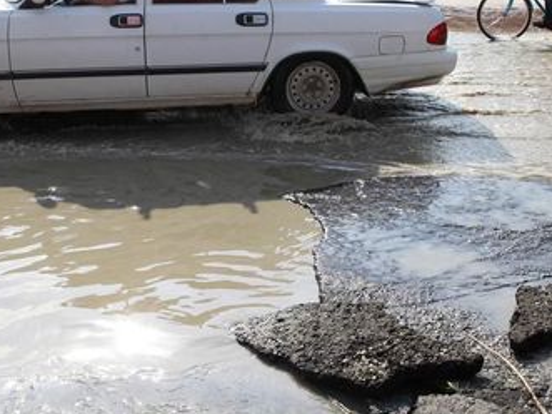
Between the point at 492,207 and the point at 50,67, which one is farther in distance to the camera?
the point at 50,67

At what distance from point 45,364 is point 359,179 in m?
3.08

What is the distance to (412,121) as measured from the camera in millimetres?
8249

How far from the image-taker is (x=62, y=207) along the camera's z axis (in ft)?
19.5

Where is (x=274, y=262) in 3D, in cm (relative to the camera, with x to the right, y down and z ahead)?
(-1, 30, 509)

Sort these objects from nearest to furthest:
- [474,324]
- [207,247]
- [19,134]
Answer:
[474,324]
[207,247]
[19,134]

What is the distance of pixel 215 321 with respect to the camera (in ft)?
14.5

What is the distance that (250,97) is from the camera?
7738mm

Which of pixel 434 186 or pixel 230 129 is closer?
pixel 434 186

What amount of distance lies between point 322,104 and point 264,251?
2.82 m

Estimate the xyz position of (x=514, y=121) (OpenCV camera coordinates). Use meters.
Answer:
(2.12, -0.76, 8.27)

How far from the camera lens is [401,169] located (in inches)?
268

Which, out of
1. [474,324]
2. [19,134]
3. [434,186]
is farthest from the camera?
[19,134]

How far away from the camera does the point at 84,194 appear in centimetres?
621

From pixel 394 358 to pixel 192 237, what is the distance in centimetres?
195

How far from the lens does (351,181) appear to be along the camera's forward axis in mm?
6482

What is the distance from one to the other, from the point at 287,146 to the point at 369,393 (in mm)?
3839

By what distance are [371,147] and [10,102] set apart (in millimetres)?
2860

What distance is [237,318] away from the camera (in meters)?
4.43

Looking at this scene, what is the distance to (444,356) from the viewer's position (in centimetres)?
384

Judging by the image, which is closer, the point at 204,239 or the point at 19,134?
the point at 204,239

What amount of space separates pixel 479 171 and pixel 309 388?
11.0 ft

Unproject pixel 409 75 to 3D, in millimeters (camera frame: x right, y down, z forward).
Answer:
(1128, -1106, 7864)
